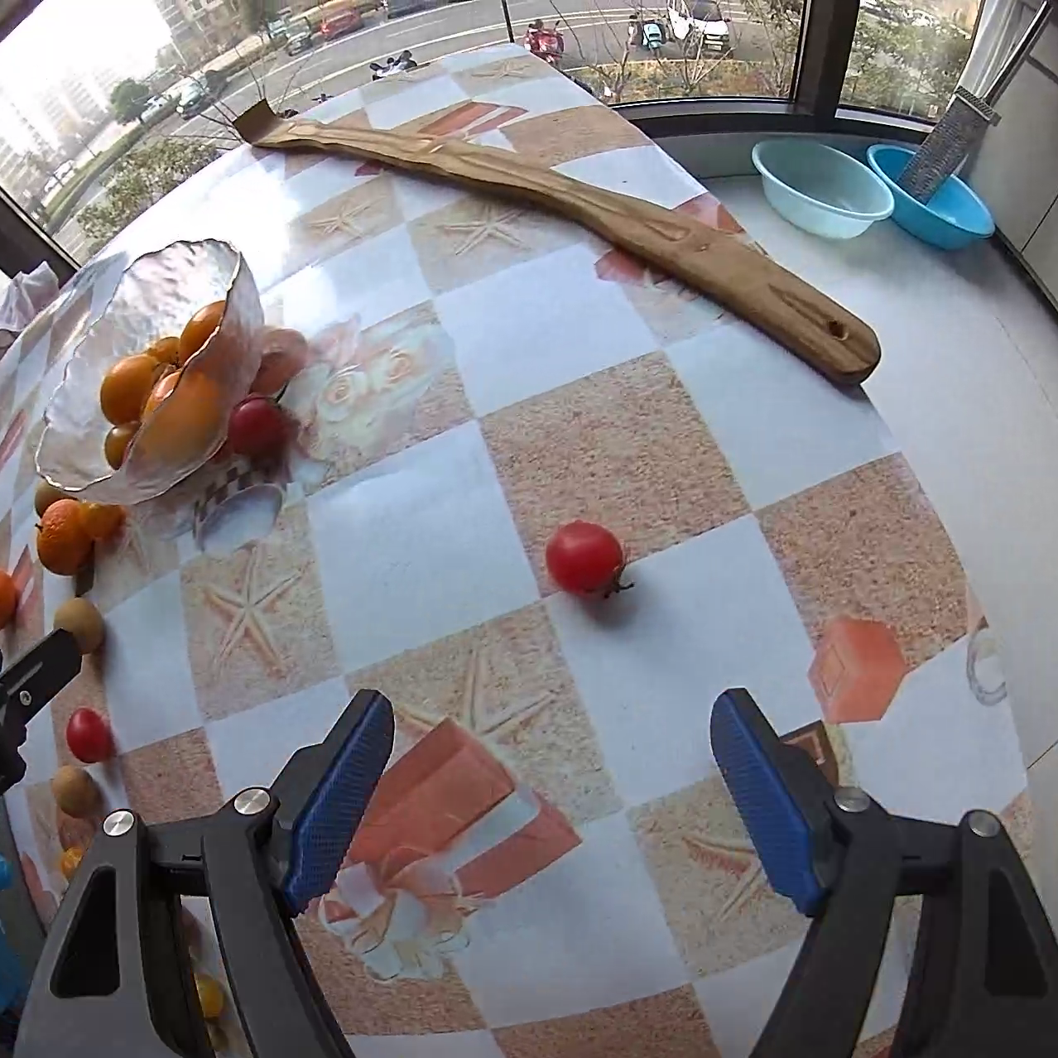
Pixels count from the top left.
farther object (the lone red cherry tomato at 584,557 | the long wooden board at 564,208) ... The long wooden board.
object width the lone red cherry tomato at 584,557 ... 0.021 m.
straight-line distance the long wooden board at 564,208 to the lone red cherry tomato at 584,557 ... 0.150 m.
